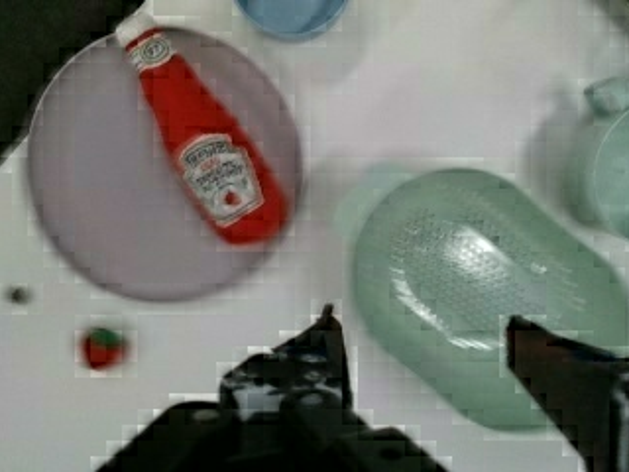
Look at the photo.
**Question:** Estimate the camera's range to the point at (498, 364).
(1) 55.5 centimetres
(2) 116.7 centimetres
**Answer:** 1

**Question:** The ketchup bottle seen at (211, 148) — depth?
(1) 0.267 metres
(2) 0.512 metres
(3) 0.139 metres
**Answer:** 2

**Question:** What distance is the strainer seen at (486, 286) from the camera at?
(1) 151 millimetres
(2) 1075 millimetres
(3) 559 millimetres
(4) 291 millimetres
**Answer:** 3

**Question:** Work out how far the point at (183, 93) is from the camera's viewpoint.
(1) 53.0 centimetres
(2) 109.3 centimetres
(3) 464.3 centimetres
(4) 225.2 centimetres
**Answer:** 1

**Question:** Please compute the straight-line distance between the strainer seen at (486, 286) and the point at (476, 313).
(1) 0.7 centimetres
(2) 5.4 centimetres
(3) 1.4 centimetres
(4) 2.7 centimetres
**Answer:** 4

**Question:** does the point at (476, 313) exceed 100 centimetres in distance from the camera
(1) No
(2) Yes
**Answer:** 1

